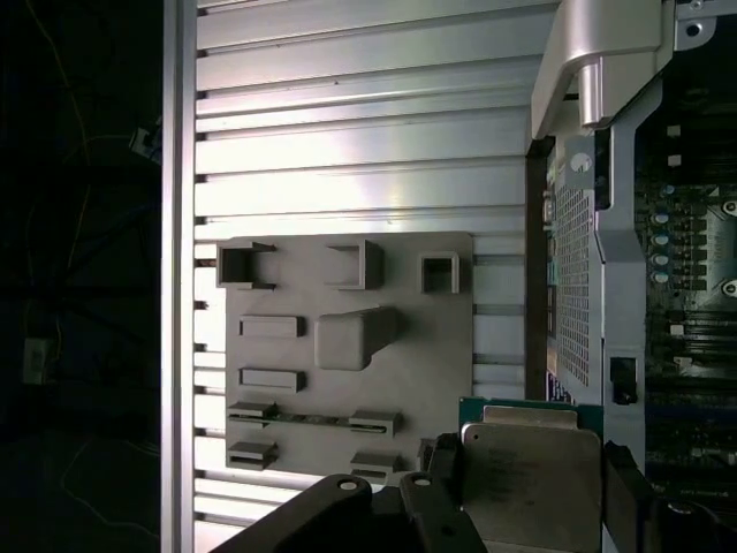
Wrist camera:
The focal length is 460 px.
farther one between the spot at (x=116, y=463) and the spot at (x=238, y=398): The spot at (x=116, y=463).
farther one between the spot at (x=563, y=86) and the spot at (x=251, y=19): The spot at (x=251, y=19).
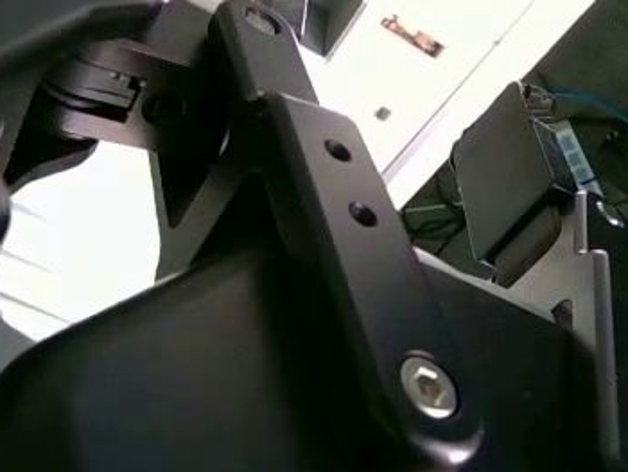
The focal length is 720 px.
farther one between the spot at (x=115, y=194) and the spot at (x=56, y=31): The spot at (x=115, y=194).
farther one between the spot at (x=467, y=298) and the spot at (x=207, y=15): The spot at (x=207, y=15).
